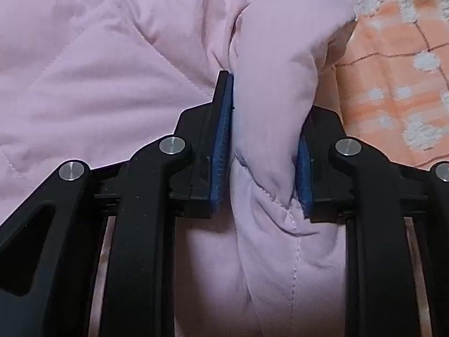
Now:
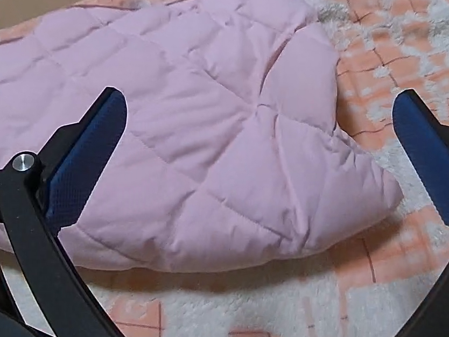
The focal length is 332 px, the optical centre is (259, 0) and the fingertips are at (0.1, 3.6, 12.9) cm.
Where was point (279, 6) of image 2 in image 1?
out of view
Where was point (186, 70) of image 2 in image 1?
[99, 21]
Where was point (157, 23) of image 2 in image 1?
out of view
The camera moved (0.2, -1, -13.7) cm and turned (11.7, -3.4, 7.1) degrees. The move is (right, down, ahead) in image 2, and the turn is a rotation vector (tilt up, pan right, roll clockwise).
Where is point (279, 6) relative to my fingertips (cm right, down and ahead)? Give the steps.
Match in image 1: out of view, so can't triangulate
Estimated depth ≈ 31.0 cm
Right of the camera = (x - centre x) · depth / focal length = (279 - 259) · 31.0 / 332 = 1.9 cm
Down from the camera = (y - centre y) · depth / focal length = (6 - 0) · 31.0 / 332 = 0.6 cm
From the fingertips = (right, down, depth) - fingertips = (1.9, 0.6, 31.0) - (0.1, 3.6, 12.9) = (1.8, -3.0, 18.1) cm
If I closed now, would that point be between the fingertips? no
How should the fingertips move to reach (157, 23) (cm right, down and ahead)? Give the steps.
Match in image 1: out of view, so can't triangulate
Estimated depth ≈ 31.4 cm
Right of the camera ≈ -10.0 cm
Down from the camera ≈ 2.3 cm
From the fingertips = (right, down, depth) - fingertips = (-10.0, 2.3, 31.4) - (0.1, 3.6, 12.9) = (-10.1, -1.3, 18.5) cm
If I closed now, would that point be between the fingertips? no
